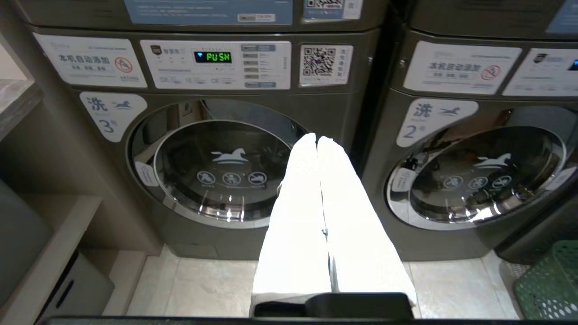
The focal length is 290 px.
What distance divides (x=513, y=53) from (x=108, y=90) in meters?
0.822

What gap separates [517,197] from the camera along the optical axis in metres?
0.952

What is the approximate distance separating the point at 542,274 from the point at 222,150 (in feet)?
3.926

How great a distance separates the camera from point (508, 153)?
806mm

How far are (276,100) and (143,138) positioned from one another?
36.6 cm

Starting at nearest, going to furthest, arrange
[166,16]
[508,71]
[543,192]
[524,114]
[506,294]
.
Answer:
[166,16]
[508,71]
[524,114]
[543,192]
[506,294]

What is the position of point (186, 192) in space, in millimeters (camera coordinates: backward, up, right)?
(-939, -81, -322)

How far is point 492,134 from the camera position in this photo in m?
0.747

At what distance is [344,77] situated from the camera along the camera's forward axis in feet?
2.054

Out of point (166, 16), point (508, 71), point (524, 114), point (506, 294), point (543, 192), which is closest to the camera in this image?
point (166, 16)

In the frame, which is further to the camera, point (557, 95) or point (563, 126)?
point (563, 126)

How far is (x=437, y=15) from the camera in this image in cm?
52.5

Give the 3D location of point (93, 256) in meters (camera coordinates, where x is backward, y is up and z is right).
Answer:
(-1.265, -0.383, -0.834)

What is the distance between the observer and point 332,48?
0.574m

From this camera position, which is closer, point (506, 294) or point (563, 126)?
point (563, 126)

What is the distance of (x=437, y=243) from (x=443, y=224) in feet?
0.583

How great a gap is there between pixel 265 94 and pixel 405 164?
439 millimetres

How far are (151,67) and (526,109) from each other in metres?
0.816

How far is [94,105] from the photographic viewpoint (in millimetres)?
679

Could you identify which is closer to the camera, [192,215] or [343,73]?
[343,73]

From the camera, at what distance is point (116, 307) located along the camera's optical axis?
1138 mm

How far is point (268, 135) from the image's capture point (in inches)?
29.74

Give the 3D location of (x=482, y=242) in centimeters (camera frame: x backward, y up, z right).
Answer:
(-117.8, -29.9, 76.6)
